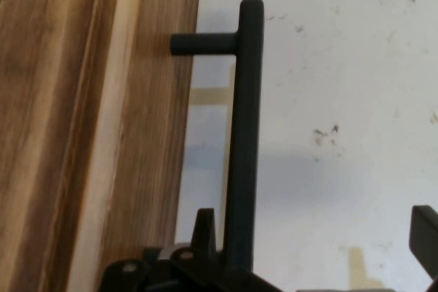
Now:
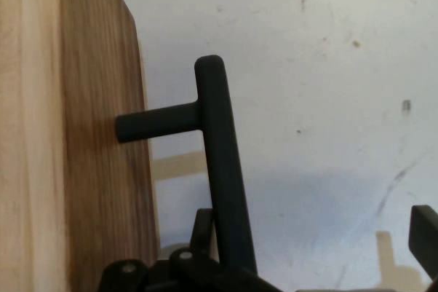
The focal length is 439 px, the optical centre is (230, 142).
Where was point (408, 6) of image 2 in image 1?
out of view
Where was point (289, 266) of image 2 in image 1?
out of view
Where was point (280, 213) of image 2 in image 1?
out of view
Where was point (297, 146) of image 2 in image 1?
out of view
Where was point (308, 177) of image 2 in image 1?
out of view
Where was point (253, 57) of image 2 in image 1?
out of view
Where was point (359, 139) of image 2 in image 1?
out of view
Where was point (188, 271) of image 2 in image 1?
on the gripper
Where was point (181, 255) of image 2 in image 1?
on the gripper
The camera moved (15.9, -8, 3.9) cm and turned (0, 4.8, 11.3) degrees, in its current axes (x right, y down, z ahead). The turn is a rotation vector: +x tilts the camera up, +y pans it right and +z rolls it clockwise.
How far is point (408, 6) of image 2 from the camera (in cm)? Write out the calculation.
Same point in image 1: out of view, so can't triangulate
Depth by eye ≈ 27.6 cm
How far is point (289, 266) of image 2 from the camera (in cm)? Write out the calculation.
Same point in image 1: out of view, so can't triangulate
Depth by eye ≈ 24.0 cm
